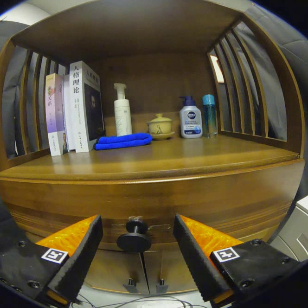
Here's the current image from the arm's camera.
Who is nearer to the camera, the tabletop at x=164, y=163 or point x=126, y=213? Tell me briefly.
Point x=126, y=213, I think.
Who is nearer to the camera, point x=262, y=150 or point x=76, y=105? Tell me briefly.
Point x=262, y=150, I think.
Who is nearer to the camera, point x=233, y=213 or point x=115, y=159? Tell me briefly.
Point x=233, y=213, I think.
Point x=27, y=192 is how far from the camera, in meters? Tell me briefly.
Maybe 0.157 m.
